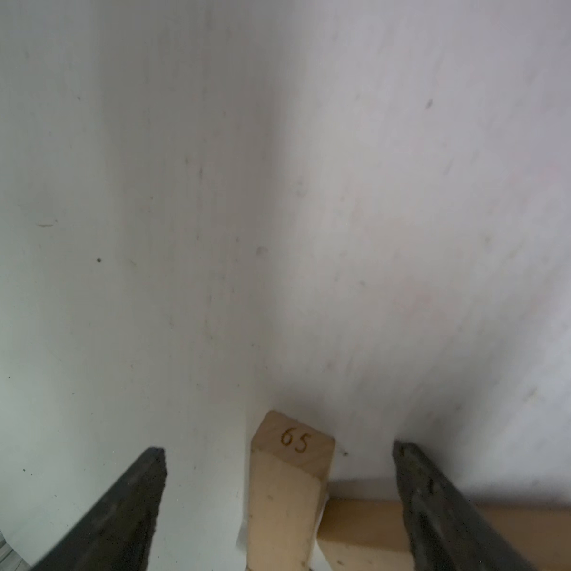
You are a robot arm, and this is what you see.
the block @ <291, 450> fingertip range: 0.005 m
